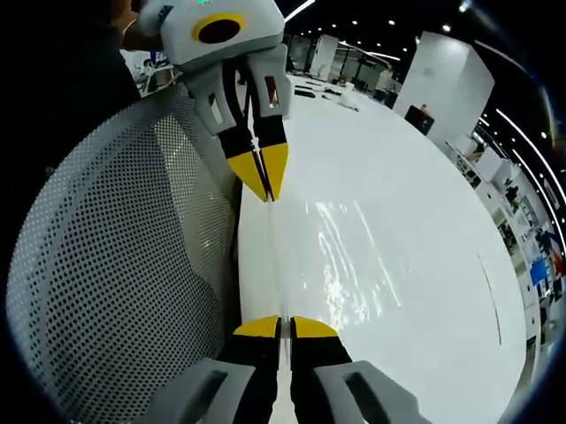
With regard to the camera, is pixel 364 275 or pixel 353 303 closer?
pixel 353 303

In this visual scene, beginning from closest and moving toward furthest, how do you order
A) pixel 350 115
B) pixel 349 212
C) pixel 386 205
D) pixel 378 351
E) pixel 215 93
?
pixel 215 93 < pixel 378 351 < pixel 349 212 < pixel 386 205 < pixel 350 115

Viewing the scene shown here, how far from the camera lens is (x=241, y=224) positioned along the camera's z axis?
22.3 cm

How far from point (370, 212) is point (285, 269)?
176mm

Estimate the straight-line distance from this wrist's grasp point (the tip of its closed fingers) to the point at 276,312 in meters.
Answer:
0.053

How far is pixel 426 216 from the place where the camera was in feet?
1.039

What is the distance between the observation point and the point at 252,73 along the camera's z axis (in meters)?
0.096

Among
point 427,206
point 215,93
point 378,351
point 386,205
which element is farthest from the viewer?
point 427,206

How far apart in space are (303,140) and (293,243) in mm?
269

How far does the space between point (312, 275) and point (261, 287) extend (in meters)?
0.058

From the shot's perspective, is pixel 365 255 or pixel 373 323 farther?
pixel 365 255

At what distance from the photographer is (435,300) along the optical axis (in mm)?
199

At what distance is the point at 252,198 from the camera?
252mm

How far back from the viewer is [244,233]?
0.215 m

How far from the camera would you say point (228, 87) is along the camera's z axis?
105 mm

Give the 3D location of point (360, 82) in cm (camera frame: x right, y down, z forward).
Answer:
(206.9, -387.9, 362.4)

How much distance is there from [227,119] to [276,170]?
55 millimetres

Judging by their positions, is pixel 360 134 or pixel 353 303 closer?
pixel 353 303

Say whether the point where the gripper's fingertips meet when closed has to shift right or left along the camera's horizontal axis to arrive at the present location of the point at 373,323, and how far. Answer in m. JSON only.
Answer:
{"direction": "right", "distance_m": 0.090}

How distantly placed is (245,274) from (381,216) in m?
0.233

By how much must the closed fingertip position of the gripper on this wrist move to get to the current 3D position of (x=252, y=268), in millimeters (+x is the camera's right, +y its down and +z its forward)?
(-44, -10, 63)

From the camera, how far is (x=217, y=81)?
0.095 metres

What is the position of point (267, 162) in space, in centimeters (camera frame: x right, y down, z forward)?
(-1.2, -4.8, 13.6)

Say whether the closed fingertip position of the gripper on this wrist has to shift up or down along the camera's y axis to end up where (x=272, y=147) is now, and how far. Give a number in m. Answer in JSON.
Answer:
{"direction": "up", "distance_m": 0.114}

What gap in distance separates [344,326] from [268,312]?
81mm

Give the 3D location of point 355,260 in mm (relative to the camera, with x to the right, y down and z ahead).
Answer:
(89, 43, 220)

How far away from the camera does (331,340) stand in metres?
0.073
